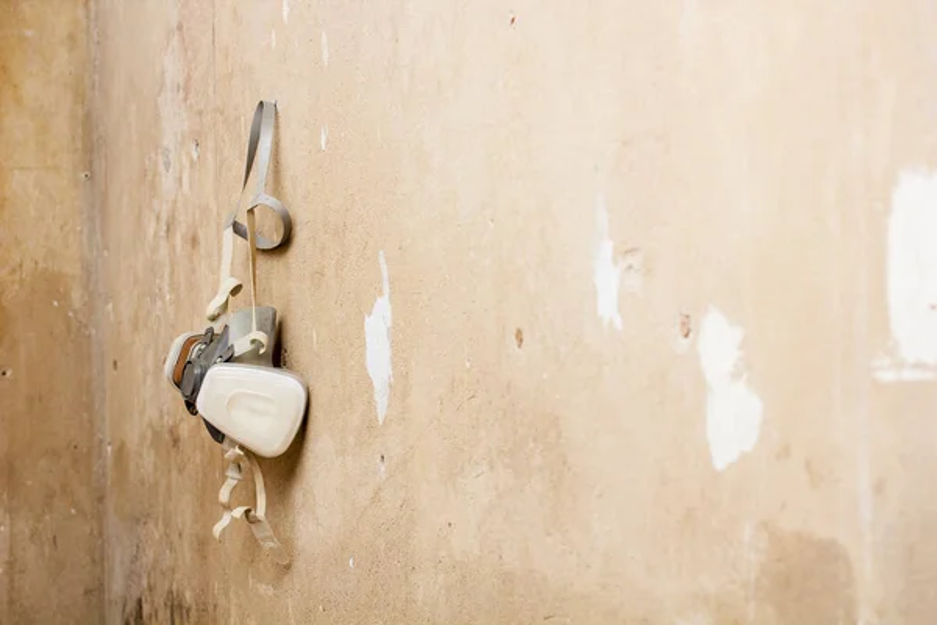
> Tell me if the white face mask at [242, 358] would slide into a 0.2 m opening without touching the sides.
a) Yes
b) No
a)
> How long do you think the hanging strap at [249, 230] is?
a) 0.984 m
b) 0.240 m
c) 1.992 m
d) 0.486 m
b)
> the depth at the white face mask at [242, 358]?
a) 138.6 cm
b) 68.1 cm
a)
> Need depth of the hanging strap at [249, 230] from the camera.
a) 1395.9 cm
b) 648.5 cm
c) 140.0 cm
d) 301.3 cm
c)
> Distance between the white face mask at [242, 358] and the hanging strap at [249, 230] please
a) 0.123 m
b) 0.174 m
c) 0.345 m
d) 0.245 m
a)
